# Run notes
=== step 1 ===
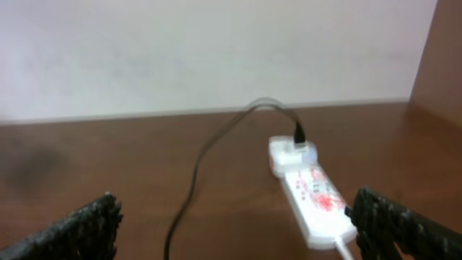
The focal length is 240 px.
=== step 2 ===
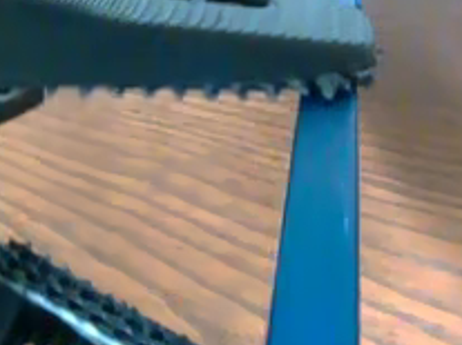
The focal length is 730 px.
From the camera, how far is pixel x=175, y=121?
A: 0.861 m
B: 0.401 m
B
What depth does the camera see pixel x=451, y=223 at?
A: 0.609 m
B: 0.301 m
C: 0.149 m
B
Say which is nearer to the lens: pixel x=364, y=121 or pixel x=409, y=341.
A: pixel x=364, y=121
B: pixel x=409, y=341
B
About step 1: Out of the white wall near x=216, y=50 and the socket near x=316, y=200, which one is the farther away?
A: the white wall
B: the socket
A
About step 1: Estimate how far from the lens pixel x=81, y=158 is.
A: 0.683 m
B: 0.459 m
B
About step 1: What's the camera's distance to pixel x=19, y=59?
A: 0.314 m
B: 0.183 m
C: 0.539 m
C
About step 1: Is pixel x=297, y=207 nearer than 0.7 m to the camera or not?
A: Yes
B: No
A
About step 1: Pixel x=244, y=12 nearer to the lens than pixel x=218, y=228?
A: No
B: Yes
A
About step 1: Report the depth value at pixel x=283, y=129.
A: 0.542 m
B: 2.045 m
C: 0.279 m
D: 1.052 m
A
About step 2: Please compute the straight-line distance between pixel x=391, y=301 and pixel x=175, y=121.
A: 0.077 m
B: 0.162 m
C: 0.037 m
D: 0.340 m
B
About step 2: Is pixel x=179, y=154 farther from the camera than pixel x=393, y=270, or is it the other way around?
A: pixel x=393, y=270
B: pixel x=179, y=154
B
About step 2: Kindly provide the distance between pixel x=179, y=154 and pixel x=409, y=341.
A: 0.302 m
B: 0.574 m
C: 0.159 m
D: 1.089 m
C
